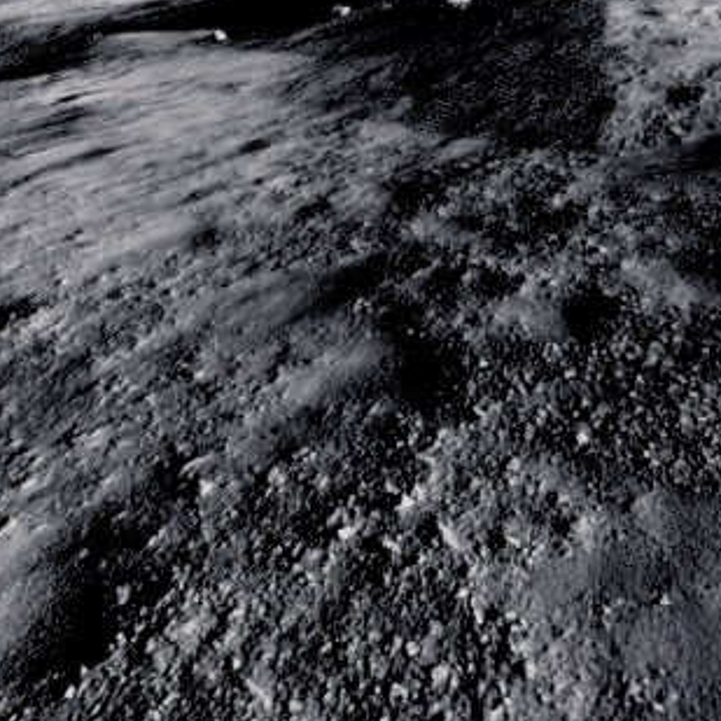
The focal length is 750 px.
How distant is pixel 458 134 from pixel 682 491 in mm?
8018

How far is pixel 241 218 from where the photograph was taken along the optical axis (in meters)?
8.17

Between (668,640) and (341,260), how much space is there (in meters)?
4.55

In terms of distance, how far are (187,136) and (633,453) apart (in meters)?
11.2

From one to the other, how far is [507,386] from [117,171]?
8634 millimetres

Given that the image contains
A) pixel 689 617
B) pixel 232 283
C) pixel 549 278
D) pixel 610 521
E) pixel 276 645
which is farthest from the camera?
pixel 232 283

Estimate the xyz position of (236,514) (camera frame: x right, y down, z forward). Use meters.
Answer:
(-0.56, 0.71, 3.46)

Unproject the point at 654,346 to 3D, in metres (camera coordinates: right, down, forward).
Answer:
(1.65, -0.08, 4.08)

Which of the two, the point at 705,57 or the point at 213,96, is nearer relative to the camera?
the point at 705,57

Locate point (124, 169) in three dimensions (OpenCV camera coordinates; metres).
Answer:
(-3.37, -2.75, 11.06)

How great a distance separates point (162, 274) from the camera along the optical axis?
6945 mm

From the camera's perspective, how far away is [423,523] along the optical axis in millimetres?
3140

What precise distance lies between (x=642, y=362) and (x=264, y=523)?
2167 mm

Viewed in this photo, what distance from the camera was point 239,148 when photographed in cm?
1138

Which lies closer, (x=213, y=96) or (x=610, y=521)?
(x=610, y=521)

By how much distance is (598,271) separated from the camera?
517cm

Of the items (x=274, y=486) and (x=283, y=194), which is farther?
(x=283, y=194)

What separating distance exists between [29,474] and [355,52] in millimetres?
18190

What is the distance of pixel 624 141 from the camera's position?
26.7 feet

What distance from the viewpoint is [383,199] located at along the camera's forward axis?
7.88 metres

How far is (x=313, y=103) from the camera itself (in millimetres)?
14126

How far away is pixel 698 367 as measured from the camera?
379 cm

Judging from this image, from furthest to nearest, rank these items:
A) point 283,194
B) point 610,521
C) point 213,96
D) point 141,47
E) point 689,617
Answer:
point 141,47
point 213,96
point 283,194
point 610,521
point 689,617
